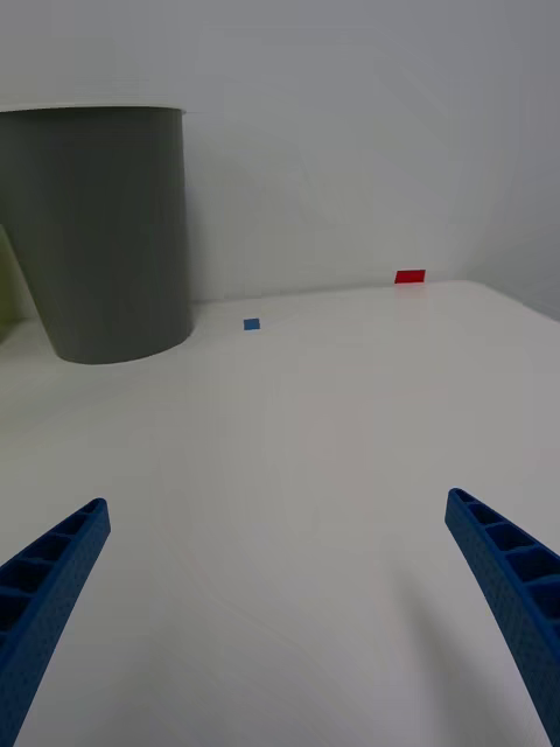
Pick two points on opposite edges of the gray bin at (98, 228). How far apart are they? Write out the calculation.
Real size ~ 23.0 cm
Edges: (87, 107), (101, 364)
Size in pixels = sqrt((101 - 87)**2 + (364 - 107)**2) = 257 px
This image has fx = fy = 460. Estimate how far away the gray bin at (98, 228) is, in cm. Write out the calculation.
Distance = focal length * real size / size in pixels = 460 * 23.0 / 257 = 41.2 cm
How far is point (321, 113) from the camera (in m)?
0.552
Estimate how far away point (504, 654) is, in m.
0.184
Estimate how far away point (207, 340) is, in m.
0.513
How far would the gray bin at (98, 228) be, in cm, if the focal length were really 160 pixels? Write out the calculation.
Distance = focal length * real size / size in pixels = 160 * 23.0 / 257 = 14.3 cm
